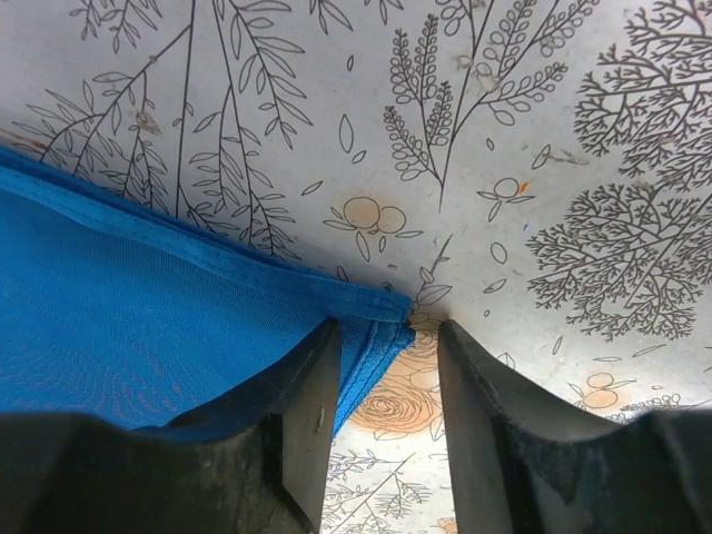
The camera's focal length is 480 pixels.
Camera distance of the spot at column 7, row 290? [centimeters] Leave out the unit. 16.7
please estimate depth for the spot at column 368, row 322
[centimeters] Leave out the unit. 14.6
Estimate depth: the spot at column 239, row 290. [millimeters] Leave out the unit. 147
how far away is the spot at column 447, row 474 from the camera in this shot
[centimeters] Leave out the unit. 21.3
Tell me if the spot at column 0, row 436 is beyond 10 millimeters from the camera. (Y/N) Y
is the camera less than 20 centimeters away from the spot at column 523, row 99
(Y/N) Y
